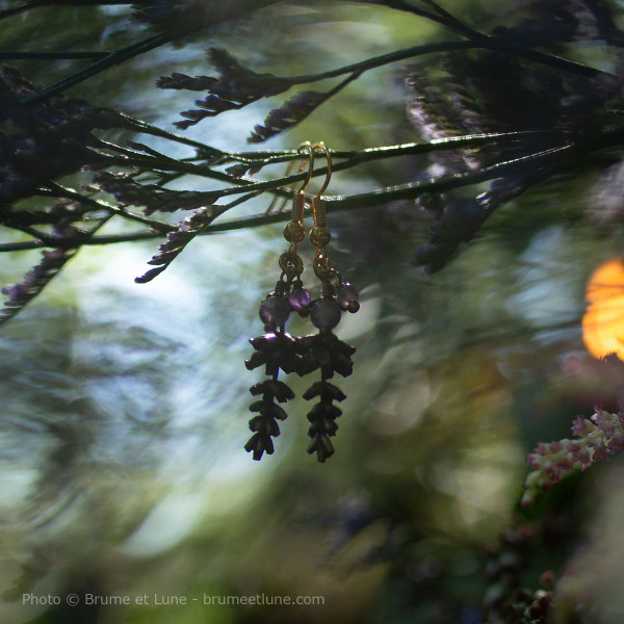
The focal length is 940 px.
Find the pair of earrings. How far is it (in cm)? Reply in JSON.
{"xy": [304, 347], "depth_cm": 16.0}
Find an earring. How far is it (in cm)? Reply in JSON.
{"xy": [326, 339], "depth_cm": 15.8}
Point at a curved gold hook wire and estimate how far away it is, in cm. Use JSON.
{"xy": [329, 166], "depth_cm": 16.2}
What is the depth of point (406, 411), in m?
0.204
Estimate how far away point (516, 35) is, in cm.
16.8
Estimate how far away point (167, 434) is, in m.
0.206
